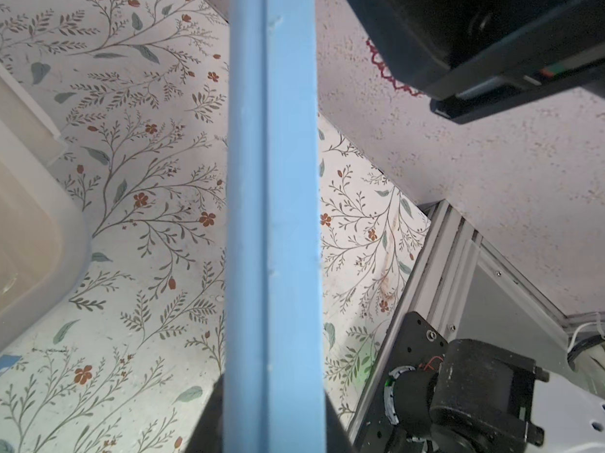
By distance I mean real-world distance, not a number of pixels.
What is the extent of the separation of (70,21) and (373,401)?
1.855 ft

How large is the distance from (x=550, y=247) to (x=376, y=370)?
34.9cm

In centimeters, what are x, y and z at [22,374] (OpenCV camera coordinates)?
(-23.0, 11.3, 25.5)

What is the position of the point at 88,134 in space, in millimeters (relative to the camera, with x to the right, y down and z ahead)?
(-241, -97, 339)

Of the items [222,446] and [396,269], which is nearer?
[222,446]

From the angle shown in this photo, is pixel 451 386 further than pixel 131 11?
No

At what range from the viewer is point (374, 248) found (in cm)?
47.1

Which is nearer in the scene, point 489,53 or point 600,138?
point 489,53

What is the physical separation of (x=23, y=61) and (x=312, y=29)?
17.17 inches

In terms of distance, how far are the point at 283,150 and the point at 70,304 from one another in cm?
31.5

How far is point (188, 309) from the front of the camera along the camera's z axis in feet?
1.088

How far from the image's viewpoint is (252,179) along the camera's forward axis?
6.2 cm

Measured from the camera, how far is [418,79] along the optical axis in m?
0.102

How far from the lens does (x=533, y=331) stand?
565 millimetres

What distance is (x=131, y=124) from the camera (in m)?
0.367

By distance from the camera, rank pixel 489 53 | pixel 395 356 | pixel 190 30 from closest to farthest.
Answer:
pixel 489 53, pixel 395 356, pixel 190 30

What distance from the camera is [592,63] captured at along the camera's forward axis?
80 mm

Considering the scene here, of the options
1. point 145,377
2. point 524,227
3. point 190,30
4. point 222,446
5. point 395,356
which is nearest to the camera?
point 222,446

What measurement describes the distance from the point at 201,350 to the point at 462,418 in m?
0.233

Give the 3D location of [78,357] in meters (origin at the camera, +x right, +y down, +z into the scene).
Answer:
(-0.197, 0.107, 0.276)

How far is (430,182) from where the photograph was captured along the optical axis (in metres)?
0.569

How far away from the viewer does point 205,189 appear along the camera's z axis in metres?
0.383
